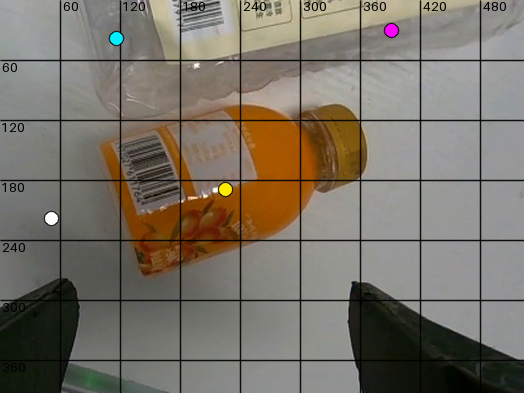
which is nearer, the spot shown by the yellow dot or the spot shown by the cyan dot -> spot shown by the cyan dot
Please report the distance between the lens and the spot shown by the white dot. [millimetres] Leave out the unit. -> 254
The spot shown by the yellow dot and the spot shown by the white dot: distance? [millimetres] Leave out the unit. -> 116
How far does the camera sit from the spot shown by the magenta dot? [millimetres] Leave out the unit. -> 179
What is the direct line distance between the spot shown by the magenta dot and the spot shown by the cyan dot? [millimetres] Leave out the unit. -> 96
